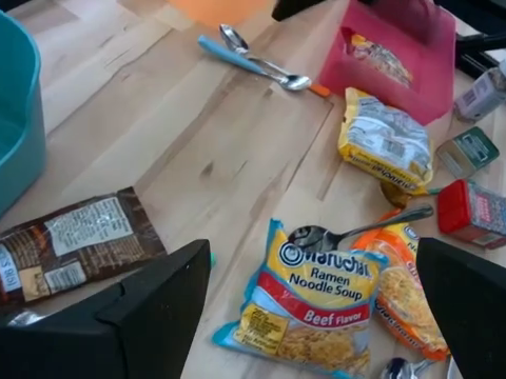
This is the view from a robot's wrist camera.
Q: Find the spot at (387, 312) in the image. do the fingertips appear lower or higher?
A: higher
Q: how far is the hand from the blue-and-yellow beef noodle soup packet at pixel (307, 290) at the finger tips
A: 7 in
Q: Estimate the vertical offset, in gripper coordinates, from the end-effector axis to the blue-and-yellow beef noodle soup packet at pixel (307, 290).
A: 4 in down
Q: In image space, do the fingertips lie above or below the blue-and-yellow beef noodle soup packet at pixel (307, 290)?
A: above
